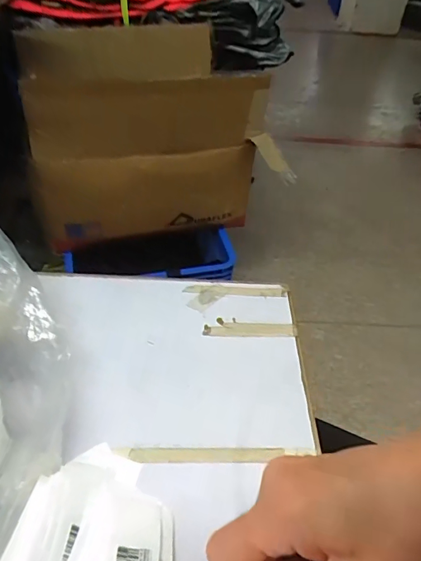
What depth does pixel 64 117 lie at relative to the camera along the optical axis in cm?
87.3

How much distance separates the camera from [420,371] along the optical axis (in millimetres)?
1281

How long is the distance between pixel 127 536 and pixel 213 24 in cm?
123.7

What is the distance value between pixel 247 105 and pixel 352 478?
2.990 ft

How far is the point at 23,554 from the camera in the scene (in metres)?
0.219

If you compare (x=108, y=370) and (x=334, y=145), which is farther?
(x=334, y=145)

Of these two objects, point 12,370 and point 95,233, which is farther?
point 95,233

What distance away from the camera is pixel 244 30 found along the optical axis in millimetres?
1180

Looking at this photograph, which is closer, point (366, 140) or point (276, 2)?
point (276, 2)

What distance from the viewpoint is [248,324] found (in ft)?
1.211

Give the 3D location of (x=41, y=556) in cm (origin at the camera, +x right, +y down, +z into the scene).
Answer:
(-8.4, 13.7, 22.1)

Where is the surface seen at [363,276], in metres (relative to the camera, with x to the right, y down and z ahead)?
(0.527, -0.012, 1.532)

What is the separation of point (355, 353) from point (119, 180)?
830mm

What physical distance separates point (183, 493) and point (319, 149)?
2.033m

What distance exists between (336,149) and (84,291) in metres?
2.028

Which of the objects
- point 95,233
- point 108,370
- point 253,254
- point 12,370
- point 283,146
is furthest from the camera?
point 283,146

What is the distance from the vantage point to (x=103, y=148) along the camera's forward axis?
36.79 inches

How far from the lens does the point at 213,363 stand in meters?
0.351

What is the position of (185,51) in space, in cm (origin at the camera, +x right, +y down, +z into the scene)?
(-6.6, -60.9, 118.4)

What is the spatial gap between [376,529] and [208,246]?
102.3 centimetres

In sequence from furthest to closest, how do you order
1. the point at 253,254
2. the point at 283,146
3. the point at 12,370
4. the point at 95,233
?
the point at 283,146 → the point at 253,254 → the point at 95,233 → the point at 12,370

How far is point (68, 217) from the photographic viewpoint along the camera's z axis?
1049 millimetres

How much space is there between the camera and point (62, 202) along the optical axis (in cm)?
102.5
